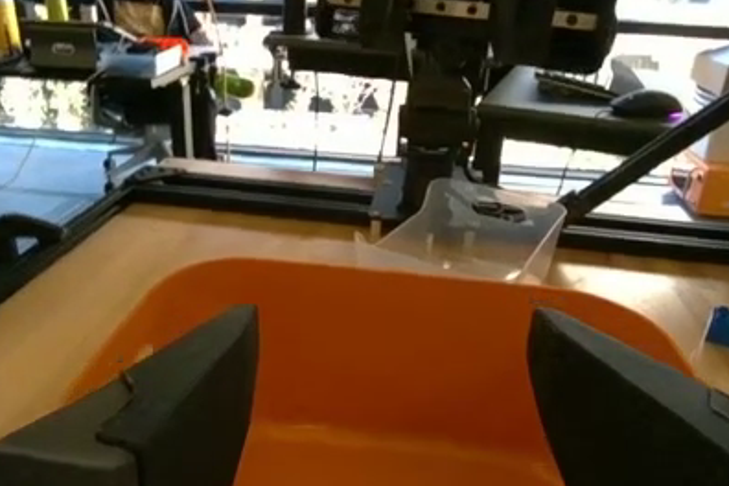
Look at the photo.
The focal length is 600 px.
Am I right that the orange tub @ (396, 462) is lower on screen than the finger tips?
Yes.

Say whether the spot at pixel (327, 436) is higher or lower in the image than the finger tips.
In the image, the spot at pixel (327, 436) appears lower than the finger tips.

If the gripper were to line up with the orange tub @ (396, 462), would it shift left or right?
I'd say right.

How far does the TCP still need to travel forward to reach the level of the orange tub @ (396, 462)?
Roughly 20.5 centimetres.

